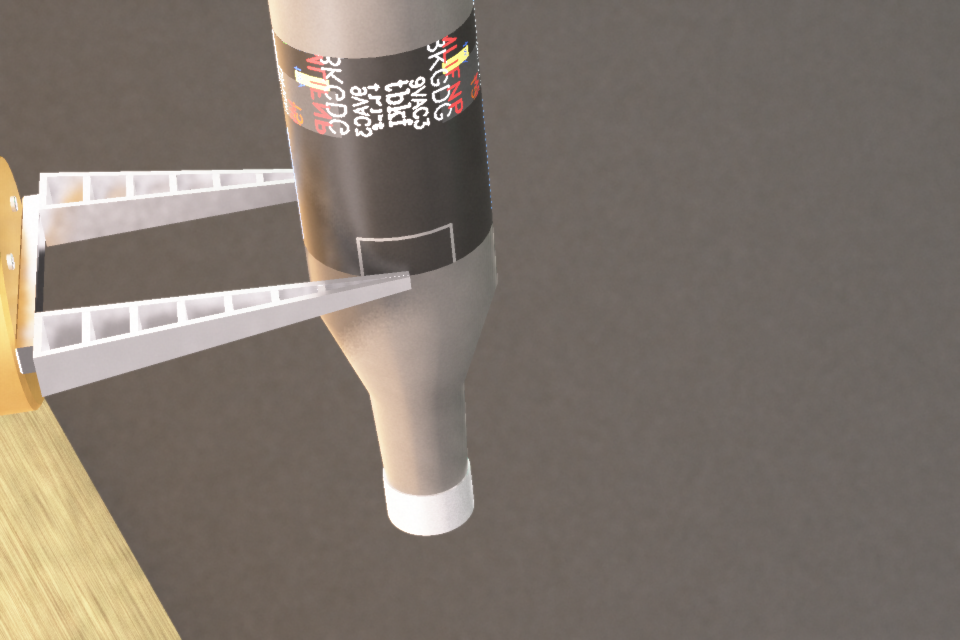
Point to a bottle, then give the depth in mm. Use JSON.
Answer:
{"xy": [394, 213], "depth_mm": 634}

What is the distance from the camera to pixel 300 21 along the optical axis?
1.984 feet

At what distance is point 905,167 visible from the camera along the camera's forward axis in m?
1.78

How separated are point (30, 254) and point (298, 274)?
1.12 meters

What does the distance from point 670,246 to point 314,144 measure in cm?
116.5

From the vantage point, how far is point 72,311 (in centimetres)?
63.4

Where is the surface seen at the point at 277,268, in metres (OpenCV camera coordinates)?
(-0.170, -0.043, 1.786)

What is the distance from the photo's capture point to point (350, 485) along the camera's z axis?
1.74 m

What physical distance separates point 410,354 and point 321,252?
44mm

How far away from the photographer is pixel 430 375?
0.68 metres

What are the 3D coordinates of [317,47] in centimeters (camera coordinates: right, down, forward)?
(-4.6, -7.8, 60.6)

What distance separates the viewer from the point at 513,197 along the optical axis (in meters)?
1.79

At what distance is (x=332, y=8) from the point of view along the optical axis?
0.60m

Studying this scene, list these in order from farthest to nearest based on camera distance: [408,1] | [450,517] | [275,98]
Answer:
[275,98], [450,517], [408,1]

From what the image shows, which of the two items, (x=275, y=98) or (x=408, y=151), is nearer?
(x=408, y=151)

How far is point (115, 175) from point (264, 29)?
115.2 cm

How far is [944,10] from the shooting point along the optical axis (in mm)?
1808

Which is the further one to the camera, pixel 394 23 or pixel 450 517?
pixel 450 517
